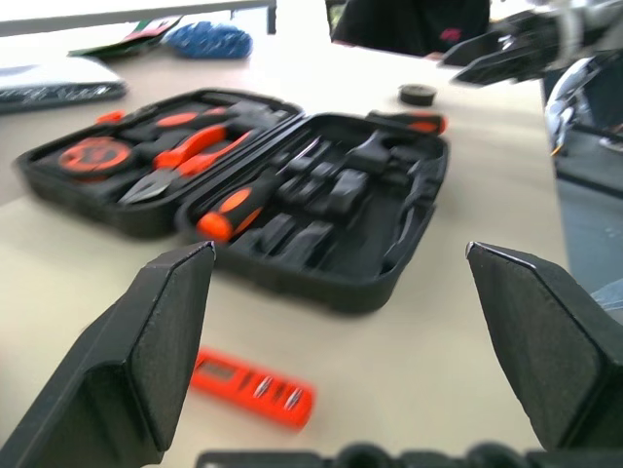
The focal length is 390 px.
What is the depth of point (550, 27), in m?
0.360
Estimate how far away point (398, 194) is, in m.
0.303
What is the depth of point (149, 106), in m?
0.374
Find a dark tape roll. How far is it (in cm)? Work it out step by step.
Position in the image: (418, 94)
Edges: (398, 93), (434, 97)
Size in the image = √((434 - 398)² + (97 - 93)²) = 36 px
Physical size ≈ 4.9 cm
Distance from the camera = focal length · physical size / size in the image = 390 · 4.9 / 36 = 53.1 cm
